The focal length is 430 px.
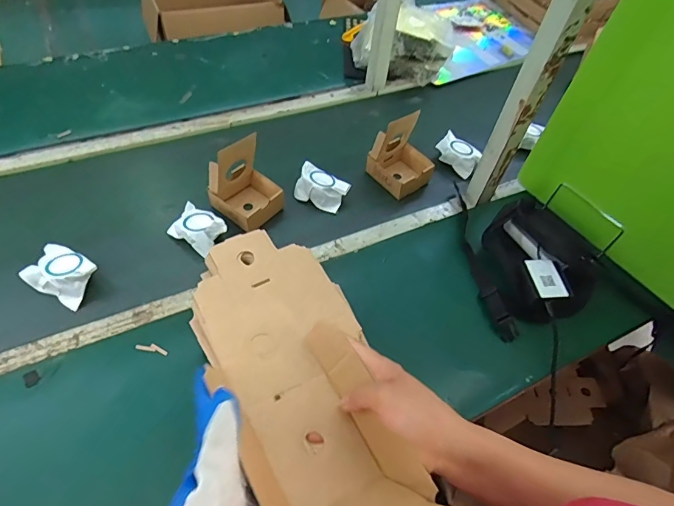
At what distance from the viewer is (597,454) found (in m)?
1.362

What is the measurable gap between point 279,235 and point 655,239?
25.31 inches

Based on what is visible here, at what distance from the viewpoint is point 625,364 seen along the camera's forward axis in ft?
4.042

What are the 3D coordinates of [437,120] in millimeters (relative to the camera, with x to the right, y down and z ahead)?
(253, -333, 1069)

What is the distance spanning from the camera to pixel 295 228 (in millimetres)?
871

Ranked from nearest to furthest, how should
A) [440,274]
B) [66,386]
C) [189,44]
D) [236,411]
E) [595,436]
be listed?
[236,411]
[66,386]
[440,274]
[189,44]
[595,436]

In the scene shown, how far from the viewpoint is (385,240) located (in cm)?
82.5

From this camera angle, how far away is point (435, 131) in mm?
1083

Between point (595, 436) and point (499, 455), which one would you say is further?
point (595, 436)

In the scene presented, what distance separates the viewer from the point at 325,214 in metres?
0.876

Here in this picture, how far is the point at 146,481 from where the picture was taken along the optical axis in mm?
573

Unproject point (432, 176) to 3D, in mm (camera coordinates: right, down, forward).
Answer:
(210, -168, 942)

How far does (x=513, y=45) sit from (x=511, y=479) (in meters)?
1.430

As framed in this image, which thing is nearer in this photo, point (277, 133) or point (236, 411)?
point (236, 411)

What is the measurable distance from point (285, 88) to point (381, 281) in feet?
2.040

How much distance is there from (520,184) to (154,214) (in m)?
0.830

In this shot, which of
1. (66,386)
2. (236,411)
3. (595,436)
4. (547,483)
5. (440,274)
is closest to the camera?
(236,411)

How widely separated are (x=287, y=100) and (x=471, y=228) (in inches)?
23.00

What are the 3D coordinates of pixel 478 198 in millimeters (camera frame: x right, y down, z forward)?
(294, -113, 887)

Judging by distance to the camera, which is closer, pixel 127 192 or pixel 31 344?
pixel 31 344

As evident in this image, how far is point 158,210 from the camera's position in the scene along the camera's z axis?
100.1 centimetres

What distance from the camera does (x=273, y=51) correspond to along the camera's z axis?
1.228 meters

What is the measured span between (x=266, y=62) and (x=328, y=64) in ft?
0.592
